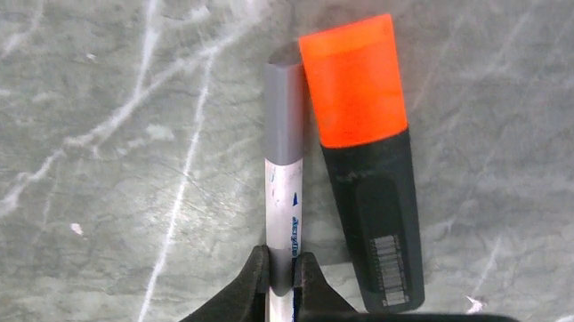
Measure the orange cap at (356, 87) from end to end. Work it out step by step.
Physical span ~ 3.2 cm
Opposite edges: (344, 26), (367, 143)
Span in pixels = sqrt((367 - 344)**2 + (143 - 26)**2) = 119 px
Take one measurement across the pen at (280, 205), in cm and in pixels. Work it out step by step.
Physical span ~ 1.2 cm
Opposite edges: (265, 205), (301, 205)
Span in pixels = 301 - 265 = 36 px
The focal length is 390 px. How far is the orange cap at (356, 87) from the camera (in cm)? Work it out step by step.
Depth = focal length * physical span / span in pixels = 390 * 3.2 / 119 = 10.5 cm
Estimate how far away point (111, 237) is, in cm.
15.0
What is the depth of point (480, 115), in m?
0.127
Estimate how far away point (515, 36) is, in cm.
11.6
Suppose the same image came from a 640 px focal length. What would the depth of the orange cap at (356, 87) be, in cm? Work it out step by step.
Depth = focal length * physical span / span in pixels = 640 * 3.2 / 119 = 17.2 cm
